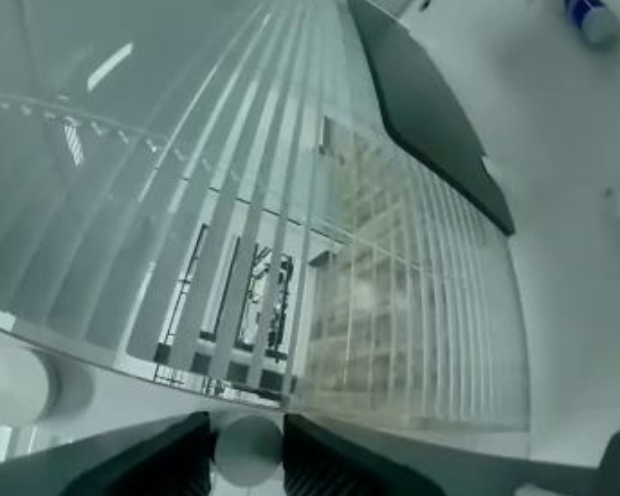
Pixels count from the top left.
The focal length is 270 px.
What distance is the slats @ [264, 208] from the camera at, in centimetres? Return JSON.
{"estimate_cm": 19}
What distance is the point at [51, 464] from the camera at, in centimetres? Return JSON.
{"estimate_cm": 3}
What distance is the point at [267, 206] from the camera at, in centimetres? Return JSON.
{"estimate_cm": 20}
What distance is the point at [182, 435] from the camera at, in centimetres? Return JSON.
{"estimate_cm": 6}
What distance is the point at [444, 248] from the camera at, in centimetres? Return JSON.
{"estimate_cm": 27}
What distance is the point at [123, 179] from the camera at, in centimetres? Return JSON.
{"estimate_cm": 15}
